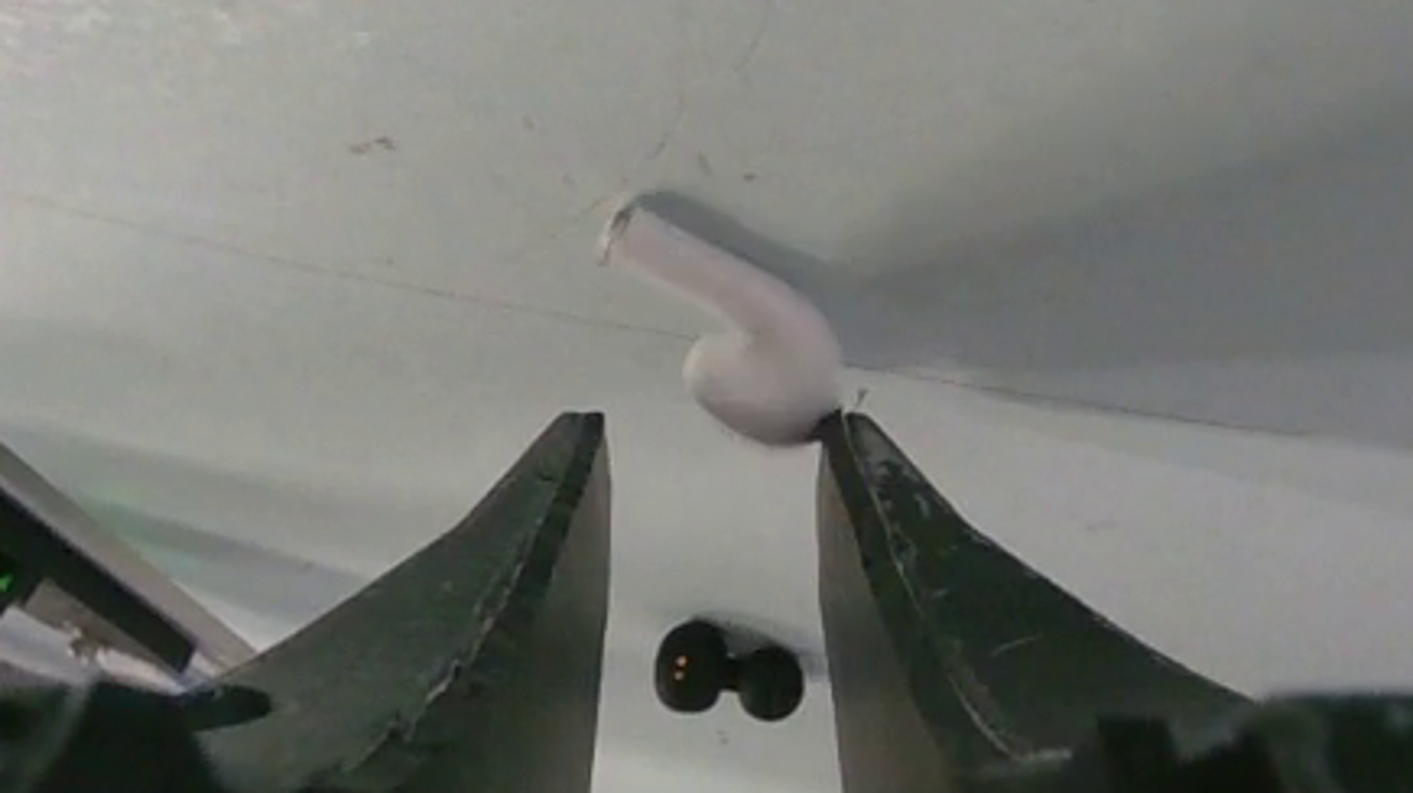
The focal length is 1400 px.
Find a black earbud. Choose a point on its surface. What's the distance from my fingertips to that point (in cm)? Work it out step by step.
Where the fingertips would meet: at (714, 434), depth ≈ 14.9 cm
Black earbud: at (703, 664), depth ≈ 24.9 cm
Forward = object depth − fingertip depth = 24.9 − 14.9 = 10.0 cm
Right of the fingertips ≈ -0.2 cm
Down from the fingertips ≈ 5.3 cm
Total distance = √(forward² + right² + down²) = √(10.0² + (-0.2)² + 5.3²) = 11.3 cm
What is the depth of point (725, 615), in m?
0.246
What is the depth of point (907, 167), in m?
0.123
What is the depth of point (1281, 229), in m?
0.112
